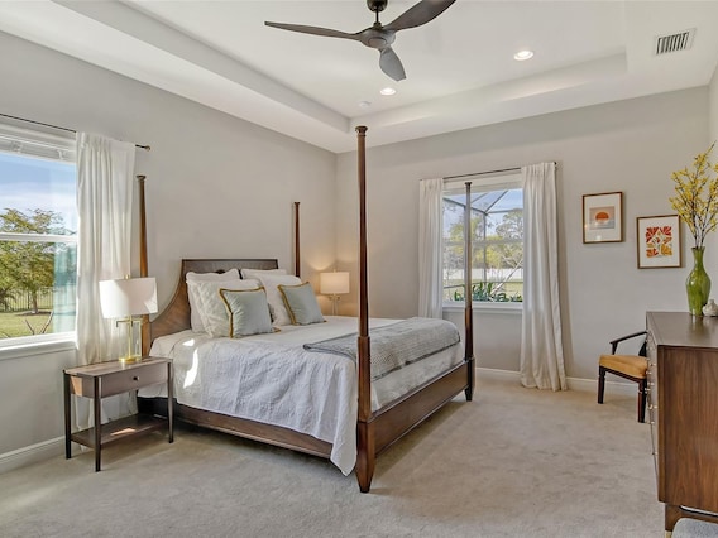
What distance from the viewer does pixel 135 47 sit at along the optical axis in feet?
10.3

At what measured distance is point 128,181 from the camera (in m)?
3.53

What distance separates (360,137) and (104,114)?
6.92ft

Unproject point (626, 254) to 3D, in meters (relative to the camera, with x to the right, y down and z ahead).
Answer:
(2.52, -0.14, 4.30)

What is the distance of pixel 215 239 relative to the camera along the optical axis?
14.4ft

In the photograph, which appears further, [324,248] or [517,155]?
[324,248]

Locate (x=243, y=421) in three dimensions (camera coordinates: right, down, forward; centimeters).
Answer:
(-76, 100, 301)

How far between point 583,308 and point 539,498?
255 centimetres

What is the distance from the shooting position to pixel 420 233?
5.34m

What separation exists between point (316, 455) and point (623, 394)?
10.4ft

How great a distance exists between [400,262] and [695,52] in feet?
11.0

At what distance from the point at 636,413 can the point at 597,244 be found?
158 cm

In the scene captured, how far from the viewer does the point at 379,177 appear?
571 cm

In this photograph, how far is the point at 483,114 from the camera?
15.1 ft

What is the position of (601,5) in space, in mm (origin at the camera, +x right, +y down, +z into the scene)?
(1596, -1738, 3009)

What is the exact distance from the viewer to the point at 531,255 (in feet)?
15.3

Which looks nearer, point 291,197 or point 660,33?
point 660,33

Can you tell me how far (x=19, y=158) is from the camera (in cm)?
304

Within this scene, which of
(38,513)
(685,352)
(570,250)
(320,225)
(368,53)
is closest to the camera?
(685,352)

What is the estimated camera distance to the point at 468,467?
2.81m

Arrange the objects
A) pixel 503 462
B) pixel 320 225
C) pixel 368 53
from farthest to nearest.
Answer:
pixel 320 225 → pixel 368 53 → pixel 503 462

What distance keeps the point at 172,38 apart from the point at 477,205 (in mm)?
3419

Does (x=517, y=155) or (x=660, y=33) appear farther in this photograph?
(x=517, y=155)
